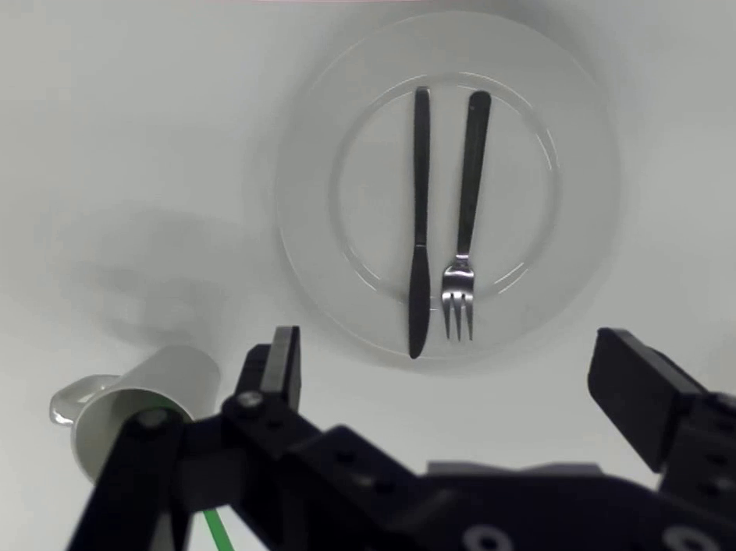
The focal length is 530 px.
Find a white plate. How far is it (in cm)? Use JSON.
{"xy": [451, 51], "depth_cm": 38.2}
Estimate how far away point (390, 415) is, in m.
0.461
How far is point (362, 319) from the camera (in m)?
0.428
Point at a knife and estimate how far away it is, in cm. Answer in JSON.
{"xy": [420, 256], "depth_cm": 41.3}
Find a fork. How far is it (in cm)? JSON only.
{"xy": [458, 275], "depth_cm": 42.1}
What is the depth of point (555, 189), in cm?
41.1
